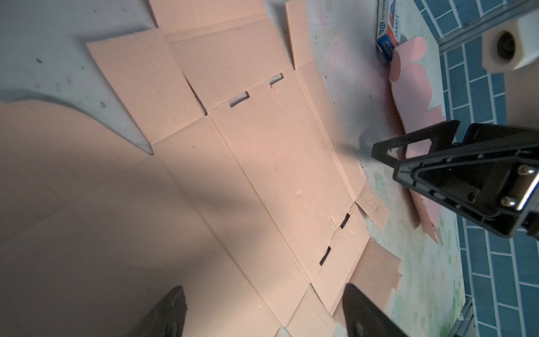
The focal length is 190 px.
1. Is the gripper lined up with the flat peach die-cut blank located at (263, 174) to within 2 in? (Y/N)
Y
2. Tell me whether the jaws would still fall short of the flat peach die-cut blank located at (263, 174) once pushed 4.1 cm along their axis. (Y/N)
Y
